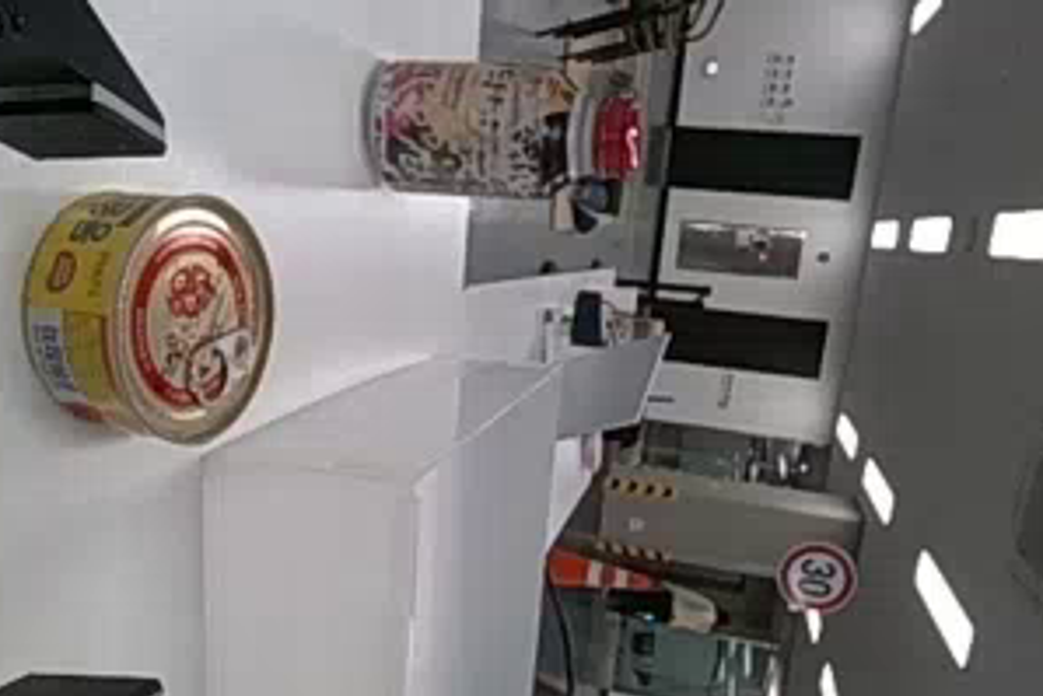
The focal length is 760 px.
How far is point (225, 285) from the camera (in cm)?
24.7
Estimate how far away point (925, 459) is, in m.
5.69
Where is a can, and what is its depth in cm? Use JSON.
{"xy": [148, 302], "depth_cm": 21.5}
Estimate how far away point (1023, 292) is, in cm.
438.5
